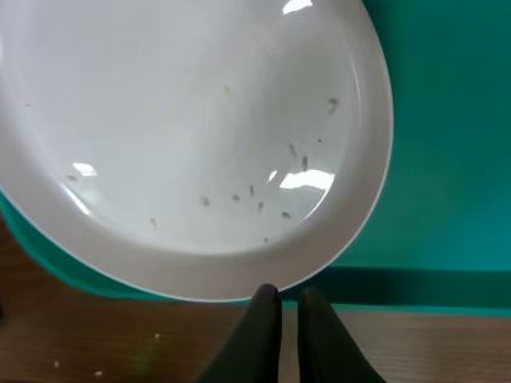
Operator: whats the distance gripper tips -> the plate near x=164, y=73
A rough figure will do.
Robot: 114 mm
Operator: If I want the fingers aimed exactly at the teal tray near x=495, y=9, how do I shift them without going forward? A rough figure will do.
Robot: Right by 72 mm / up by 59 mm
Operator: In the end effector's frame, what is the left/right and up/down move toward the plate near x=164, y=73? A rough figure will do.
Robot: Left by 52 mm / up by 32 mm
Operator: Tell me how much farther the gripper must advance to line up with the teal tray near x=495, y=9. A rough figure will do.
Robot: 77 mm
